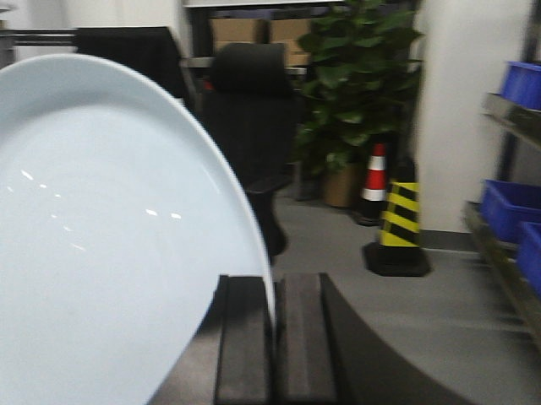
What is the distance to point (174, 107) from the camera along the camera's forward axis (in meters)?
0.14

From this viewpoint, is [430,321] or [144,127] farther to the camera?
[430,321]

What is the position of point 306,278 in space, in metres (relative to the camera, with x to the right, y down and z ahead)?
(0.009, 0.023, 0.104)

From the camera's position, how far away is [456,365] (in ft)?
4.83

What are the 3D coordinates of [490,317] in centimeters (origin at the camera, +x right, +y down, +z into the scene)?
(93.1, 54.9, 178.3)

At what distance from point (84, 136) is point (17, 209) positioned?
0.136 feet

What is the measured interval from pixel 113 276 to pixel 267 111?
1.51 meters

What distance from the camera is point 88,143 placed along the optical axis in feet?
0.51

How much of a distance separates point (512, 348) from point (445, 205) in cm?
87.9

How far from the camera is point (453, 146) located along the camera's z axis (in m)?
2.16

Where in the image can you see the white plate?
[109,244]

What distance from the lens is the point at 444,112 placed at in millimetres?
2006

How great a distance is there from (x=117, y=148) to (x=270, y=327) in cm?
9.4

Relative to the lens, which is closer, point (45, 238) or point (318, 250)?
point (45, 238)

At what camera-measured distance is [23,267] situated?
164 mm

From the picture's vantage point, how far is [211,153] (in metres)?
0.14

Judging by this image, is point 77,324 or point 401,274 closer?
point 77,324

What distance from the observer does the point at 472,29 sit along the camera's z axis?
1.91 meters
